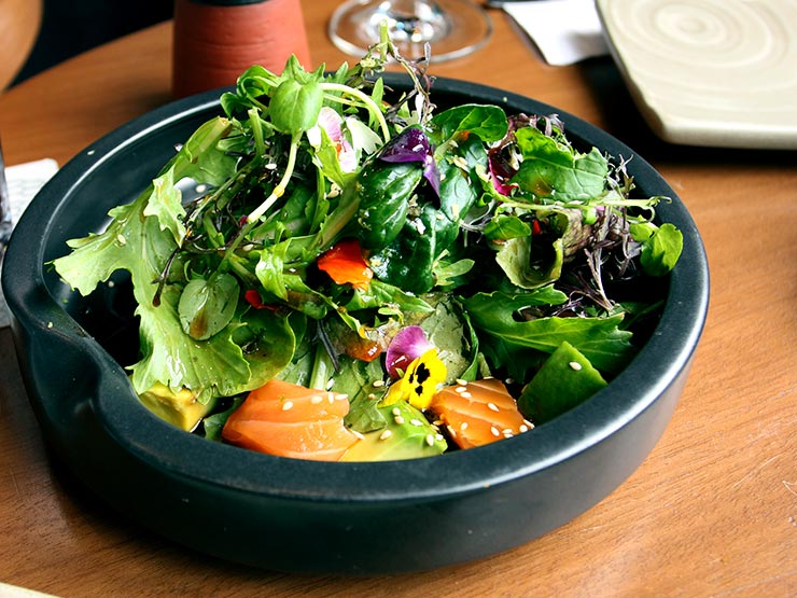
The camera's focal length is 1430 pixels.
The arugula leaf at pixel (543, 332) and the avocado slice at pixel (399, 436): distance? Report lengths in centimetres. 6.4 cm
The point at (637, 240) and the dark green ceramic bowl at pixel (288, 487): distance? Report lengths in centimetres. 16.3 cm
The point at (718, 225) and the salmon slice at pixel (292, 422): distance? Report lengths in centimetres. 24.1 cm
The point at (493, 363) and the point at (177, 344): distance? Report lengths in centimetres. 10.8 cm
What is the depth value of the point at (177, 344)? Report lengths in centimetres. 46.2 cm
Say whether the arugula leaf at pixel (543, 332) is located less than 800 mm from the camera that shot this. Yes
